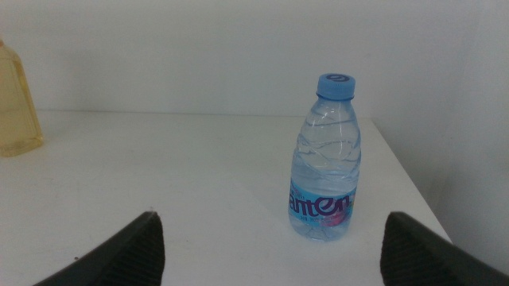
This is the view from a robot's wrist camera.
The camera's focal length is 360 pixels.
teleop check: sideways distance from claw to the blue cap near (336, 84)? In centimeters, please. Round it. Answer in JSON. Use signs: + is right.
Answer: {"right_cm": 6}
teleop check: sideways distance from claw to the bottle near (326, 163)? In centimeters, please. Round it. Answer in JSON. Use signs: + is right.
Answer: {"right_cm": 6}
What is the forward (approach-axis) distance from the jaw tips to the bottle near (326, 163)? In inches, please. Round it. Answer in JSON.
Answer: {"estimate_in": 8}
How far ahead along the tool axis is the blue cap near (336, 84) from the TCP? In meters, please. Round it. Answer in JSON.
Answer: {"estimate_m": 0.20}
